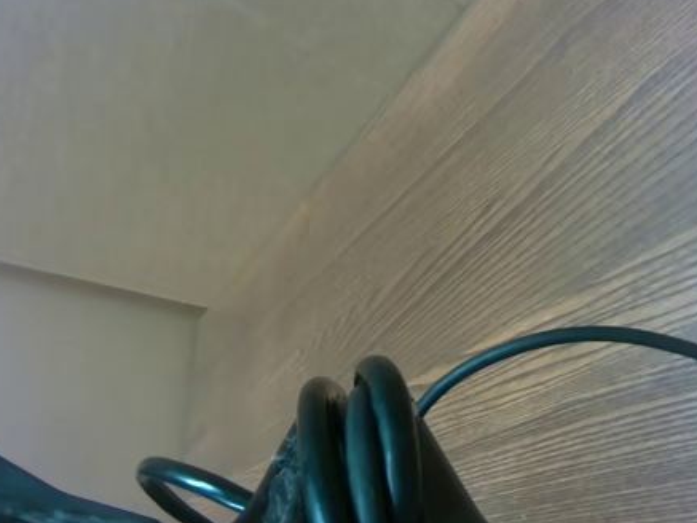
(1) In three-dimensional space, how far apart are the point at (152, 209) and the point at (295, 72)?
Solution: 36.3 centimeters
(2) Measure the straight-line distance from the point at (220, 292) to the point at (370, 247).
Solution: 54.3 centimeters
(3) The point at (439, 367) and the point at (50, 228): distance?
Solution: 73.9 centimeters
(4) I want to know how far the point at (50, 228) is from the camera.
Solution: 89.6 centimeters
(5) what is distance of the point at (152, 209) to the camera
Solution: 85.8 centimeters
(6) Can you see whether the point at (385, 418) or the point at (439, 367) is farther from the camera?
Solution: the point at (439, 367)
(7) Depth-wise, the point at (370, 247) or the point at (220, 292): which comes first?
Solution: the point at (370, 247)
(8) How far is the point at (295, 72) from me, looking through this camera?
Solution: 64.5 centimeters
